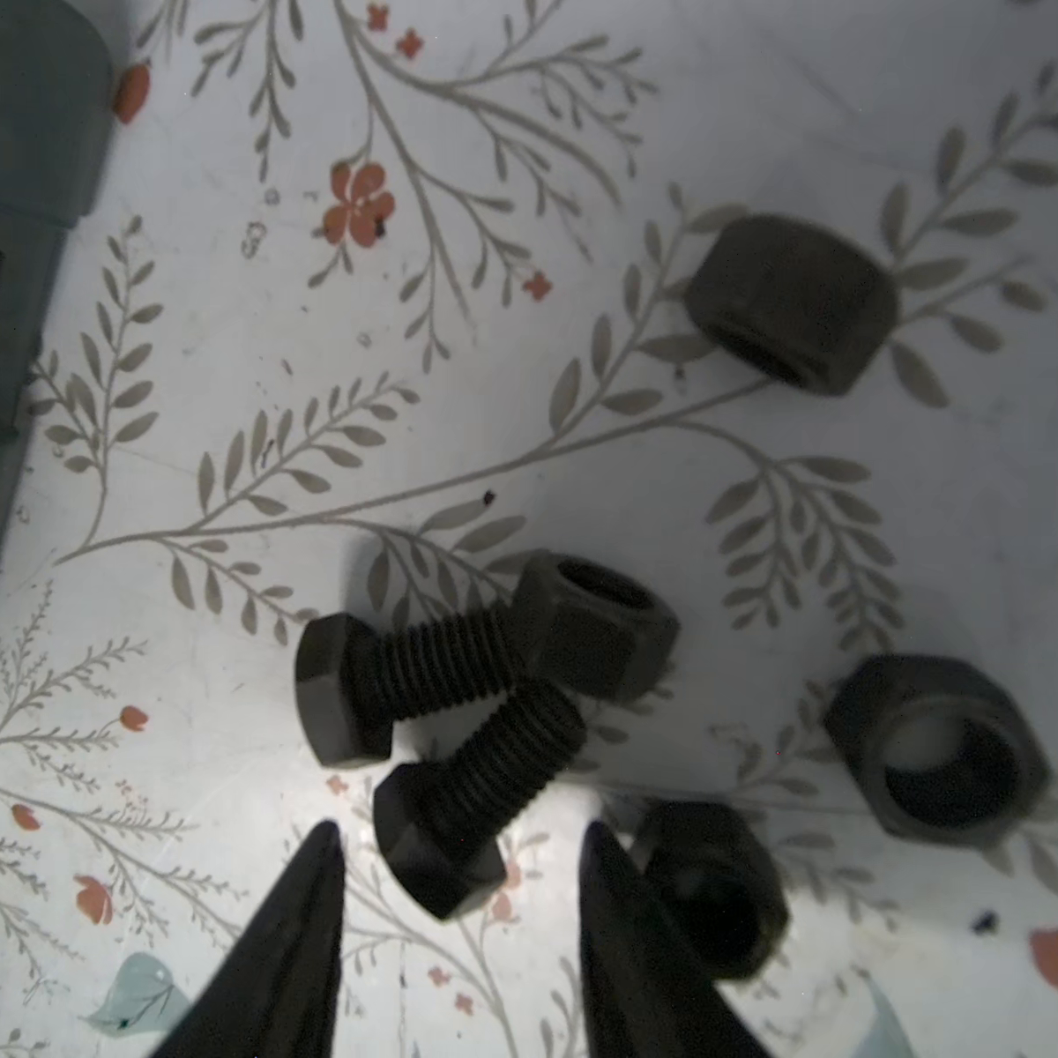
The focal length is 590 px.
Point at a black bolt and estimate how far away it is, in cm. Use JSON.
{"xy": [448, 806], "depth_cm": 9.2}
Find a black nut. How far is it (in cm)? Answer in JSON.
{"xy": [935, 743], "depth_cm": 8.5}
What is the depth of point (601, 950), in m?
0.083
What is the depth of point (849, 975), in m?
0.094
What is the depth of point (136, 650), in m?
0.124
